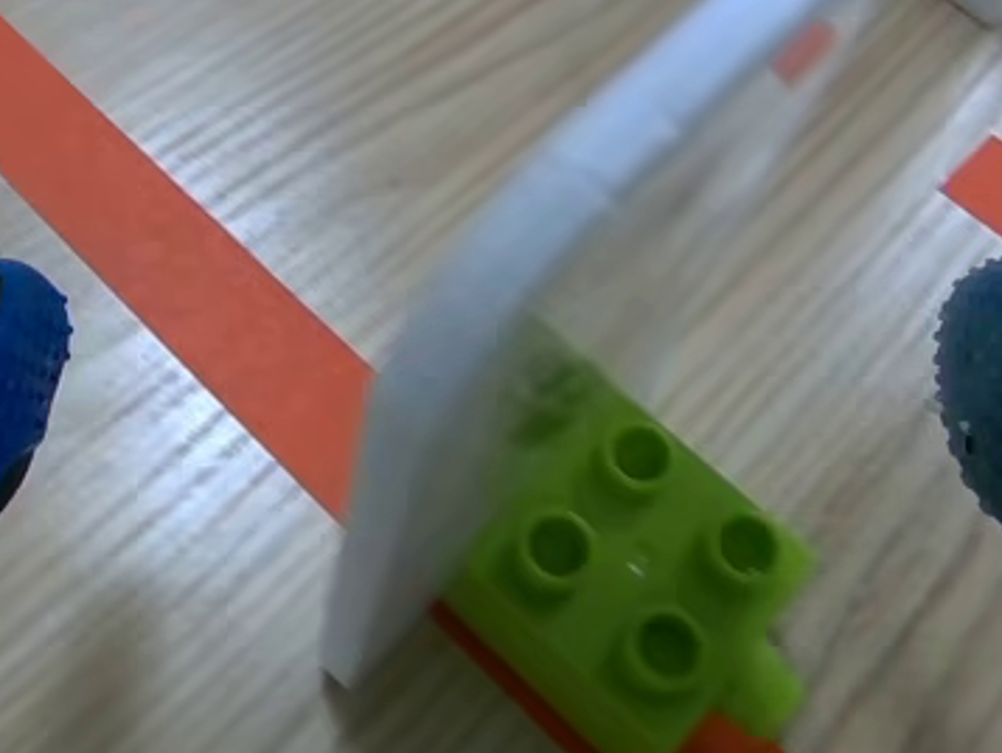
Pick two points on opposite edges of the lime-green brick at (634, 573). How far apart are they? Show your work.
Actual size ≈ 3.4 cm
Endpoints: (538, 690), (717, 474)
Apparent size = √((717 - 538)² + (690 - 474)²) = 281 px
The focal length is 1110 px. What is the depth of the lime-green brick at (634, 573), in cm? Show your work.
Depth = focal length · actual size / apparent size = 1110 · 3.4 / 281 = 13.4 cm
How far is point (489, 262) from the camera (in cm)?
6.7
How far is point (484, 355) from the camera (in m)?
0.07
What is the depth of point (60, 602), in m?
0.14
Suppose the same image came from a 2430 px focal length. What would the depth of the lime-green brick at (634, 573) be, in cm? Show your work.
Depth = focal length · actual size / apparent size = 2430 · 3.4 / 281 = 29.4 cm
